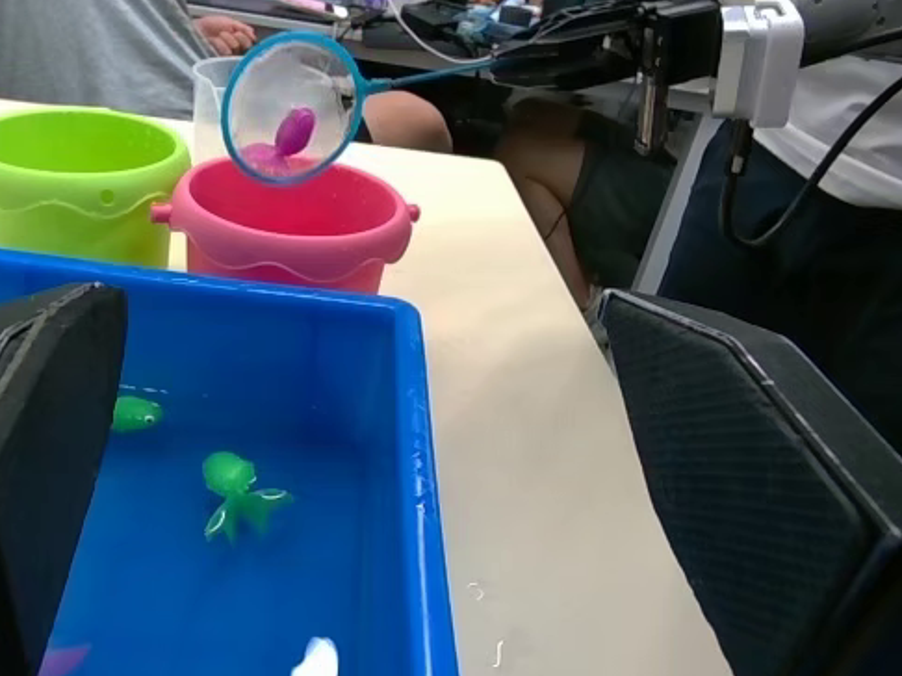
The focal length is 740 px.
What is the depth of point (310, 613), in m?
0.236
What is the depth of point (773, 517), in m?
0.064
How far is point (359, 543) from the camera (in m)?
0.265
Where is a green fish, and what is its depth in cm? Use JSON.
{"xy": [229, 474], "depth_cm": 27.5}
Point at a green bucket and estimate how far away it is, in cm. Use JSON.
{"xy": [67, 182], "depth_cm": 33.9}
